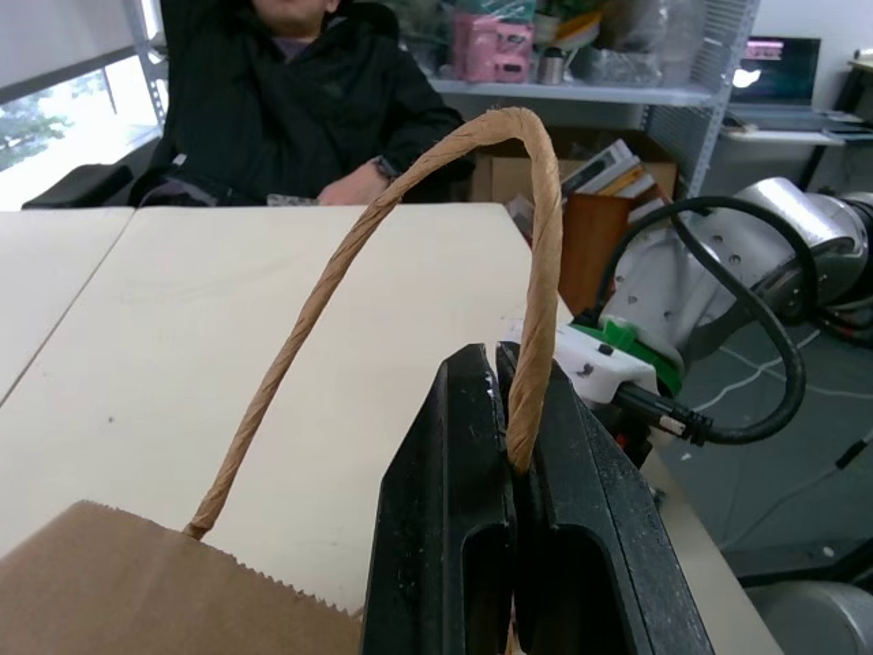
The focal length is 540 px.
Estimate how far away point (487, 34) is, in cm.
126.2
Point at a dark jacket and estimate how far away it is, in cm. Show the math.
Pixel: (293, 96)
Endpoints: (169, 100), (441, 100)
Apparent span = 441 - 169 = 272 px
Actual span ≈ 47.1 cm
Depth = focal length · actual span / apparent span = 540 · 47.1 / 272 = 93.5 cm
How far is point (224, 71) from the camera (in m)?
0.903
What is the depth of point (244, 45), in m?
0.923
